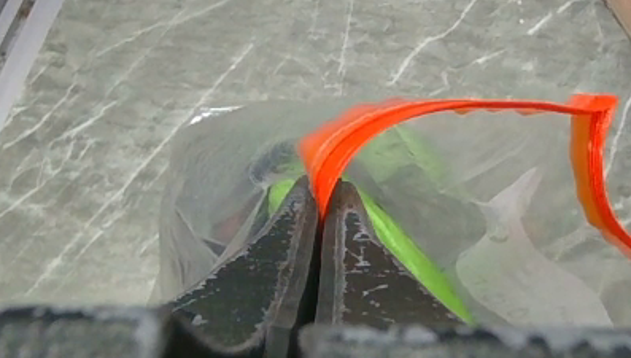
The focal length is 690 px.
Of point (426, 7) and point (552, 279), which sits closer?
point (552, 279)

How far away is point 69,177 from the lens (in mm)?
413

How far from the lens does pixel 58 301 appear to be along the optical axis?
388mm

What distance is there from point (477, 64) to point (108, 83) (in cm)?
23.6

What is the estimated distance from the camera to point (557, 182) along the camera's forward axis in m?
0.409

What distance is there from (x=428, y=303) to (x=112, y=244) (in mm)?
341

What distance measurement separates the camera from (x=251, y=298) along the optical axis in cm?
8.5

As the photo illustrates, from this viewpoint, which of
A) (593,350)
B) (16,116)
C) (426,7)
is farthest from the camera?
(426,7)

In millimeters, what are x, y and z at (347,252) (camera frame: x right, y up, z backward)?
(5, -10, -100)

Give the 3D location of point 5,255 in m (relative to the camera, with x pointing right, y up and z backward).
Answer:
(-0.171, -0.041, -0.397)

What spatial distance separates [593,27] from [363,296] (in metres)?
0.426

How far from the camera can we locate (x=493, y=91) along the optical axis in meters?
0.433

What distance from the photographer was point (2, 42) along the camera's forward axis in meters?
0.466

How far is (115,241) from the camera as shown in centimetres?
40.0

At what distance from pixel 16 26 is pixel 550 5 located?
0.368 metres

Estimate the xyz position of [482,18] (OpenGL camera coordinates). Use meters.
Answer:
(0.114, 0.109, -0.453)

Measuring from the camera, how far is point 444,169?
413 millimetres

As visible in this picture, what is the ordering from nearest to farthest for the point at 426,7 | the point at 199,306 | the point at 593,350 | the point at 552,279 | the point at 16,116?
the point at 593,350, the point at 199,306, the point at 552,279, the point at 16,116, the point at 426,7

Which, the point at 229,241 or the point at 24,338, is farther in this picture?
the point at 229,241

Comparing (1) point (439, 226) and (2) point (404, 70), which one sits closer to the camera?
(1) point (439, 226)

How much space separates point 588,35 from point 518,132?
93mm

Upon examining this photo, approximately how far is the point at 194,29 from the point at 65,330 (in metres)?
0.434

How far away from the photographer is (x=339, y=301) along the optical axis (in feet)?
0.275
